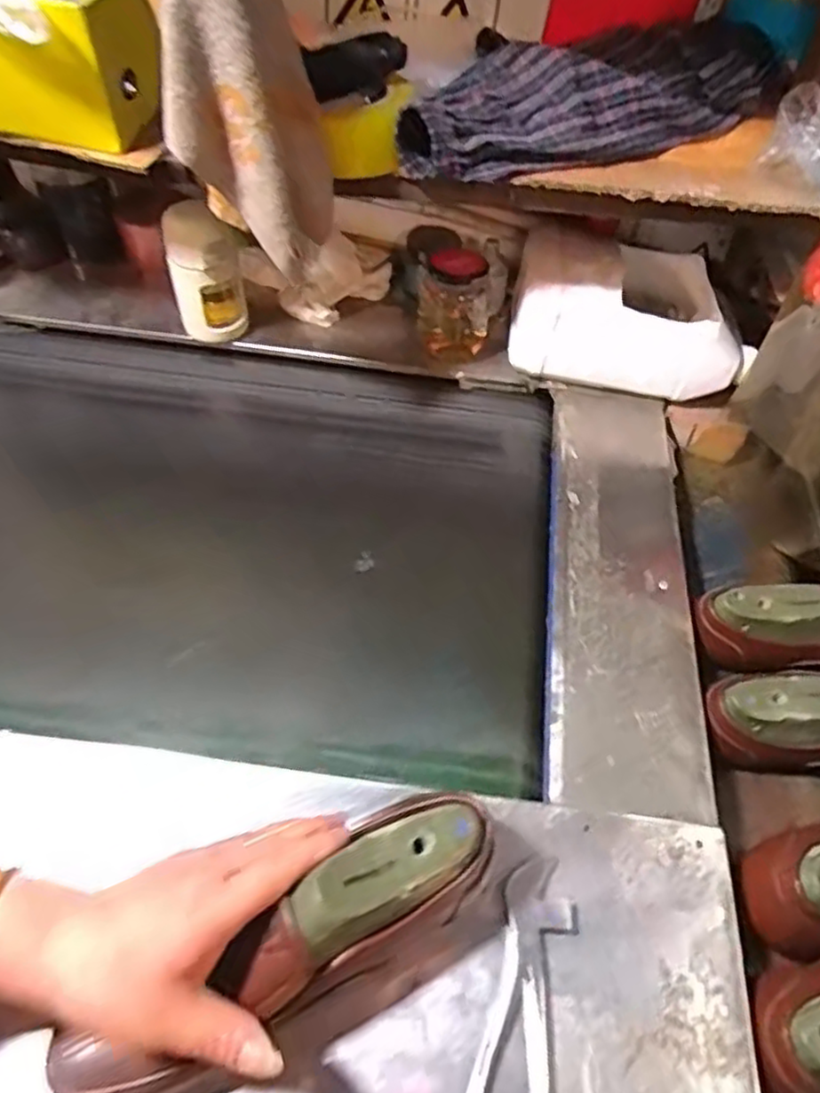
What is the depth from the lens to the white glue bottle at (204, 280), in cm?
80.3
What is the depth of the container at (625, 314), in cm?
87.7
